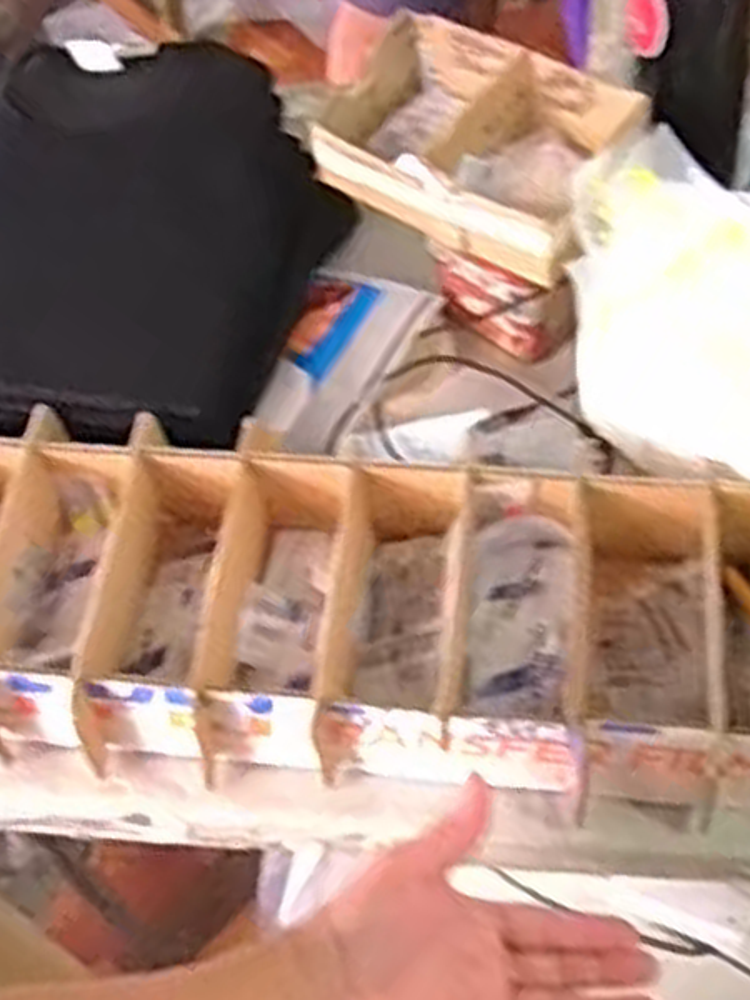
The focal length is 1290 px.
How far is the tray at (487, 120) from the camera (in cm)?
77.9
